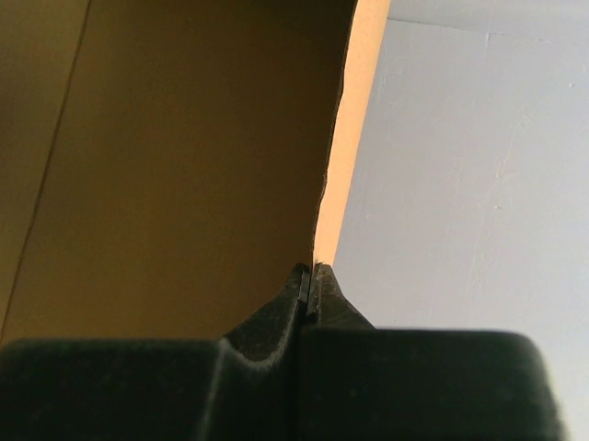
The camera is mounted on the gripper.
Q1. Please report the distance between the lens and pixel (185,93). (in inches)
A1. about 8.0 in

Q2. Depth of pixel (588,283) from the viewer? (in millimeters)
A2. about 459 mm

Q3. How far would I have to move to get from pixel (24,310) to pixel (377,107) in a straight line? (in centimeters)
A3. about 43.5 cm

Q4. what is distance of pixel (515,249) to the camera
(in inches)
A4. about 19.0 in

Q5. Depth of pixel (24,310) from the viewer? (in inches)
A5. about 9.0 in

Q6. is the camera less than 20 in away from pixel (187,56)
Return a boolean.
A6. true

